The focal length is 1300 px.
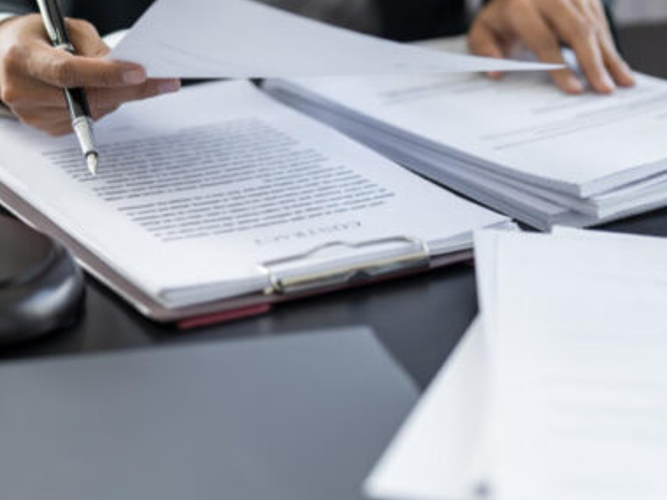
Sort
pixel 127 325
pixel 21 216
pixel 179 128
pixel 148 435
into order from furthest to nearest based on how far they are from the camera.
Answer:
pixel 179 128 → pixel 21 216 → pixel 127 325 → pixel 148 435

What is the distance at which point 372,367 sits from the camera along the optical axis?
0.57 meters

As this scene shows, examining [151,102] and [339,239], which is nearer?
[339,239]

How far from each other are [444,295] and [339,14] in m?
0.92

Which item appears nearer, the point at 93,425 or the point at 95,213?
the point at 93,425

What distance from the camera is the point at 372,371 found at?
22.5 inches

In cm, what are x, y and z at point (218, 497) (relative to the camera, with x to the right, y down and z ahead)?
(-4, 9, 46)

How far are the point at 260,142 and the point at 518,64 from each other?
19 centimetres

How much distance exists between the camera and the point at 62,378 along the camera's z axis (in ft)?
1.79

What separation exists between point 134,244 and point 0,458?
0.23 meters

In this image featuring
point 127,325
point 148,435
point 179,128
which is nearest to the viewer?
point 148,435

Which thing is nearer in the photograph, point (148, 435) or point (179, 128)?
point (148, 435)

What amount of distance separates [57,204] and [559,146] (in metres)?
0.33

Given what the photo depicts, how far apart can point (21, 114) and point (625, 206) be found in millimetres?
406

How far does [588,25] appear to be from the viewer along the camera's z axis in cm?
110

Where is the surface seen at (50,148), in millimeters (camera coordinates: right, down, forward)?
(-189, -68, 855)

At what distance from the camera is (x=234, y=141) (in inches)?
34.7

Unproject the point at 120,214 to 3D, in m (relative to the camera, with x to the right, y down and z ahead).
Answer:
(-0.12, -0.02, 0.73)

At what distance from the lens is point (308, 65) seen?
31.9 inches

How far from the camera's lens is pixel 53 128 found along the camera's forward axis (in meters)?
0.87

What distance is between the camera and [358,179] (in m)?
0.81

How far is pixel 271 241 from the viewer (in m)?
0.71

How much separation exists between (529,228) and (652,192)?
0.09 m
